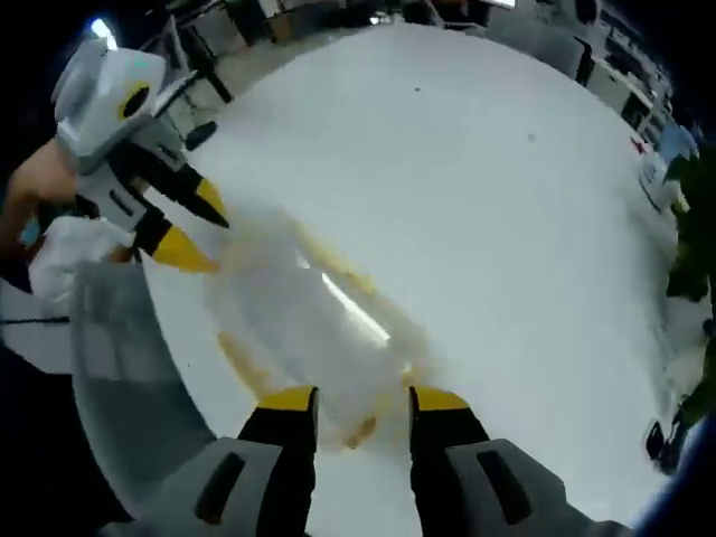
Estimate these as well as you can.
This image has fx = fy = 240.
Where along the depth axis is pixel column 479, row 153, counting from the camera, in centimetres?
26.1

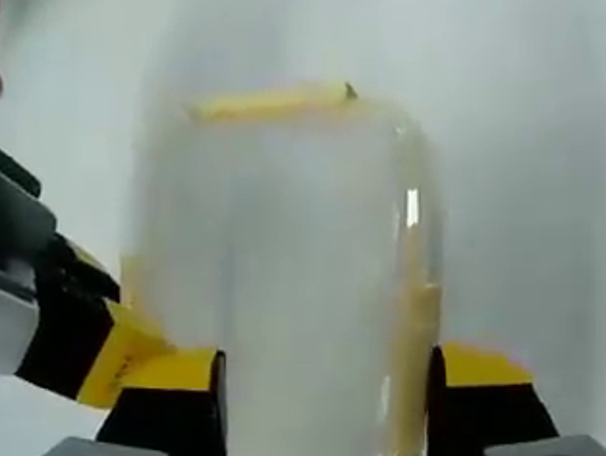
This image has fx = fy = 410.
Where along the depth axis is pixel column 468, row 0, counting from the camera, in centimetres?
17.1

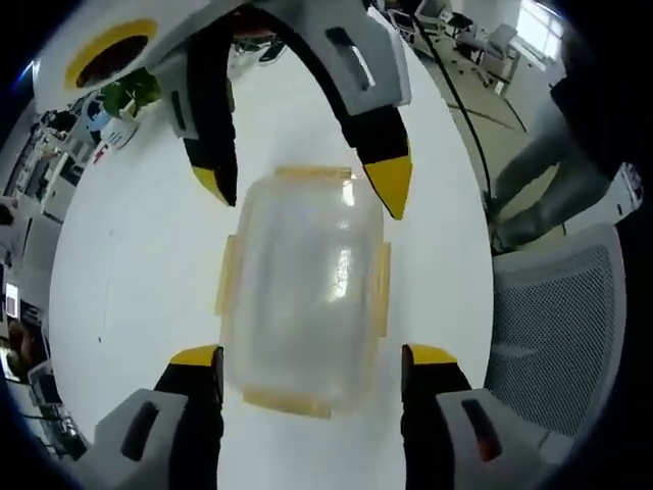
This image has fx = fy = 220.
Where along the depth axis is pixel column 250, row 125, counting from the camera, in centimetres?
29.5

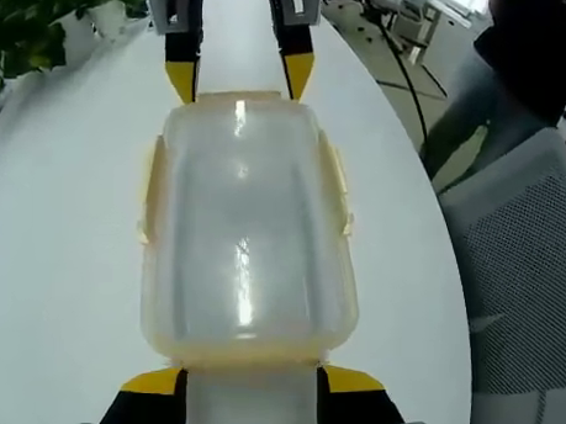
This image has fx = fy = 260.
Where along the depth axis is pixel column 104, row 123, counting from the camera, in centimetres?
26.2

